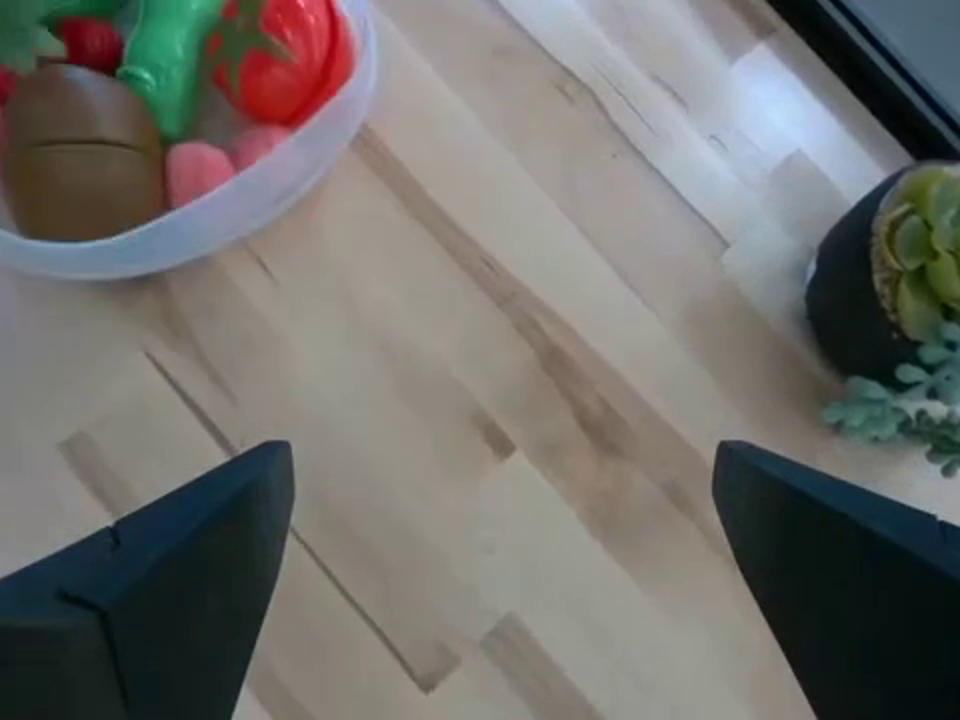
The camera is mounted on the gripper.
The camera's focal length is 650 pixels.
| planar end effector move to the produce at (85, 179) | left: 13.5 cm / up: 3.7 cm |
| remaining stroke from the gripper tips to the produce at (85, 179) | 12.5 cm |
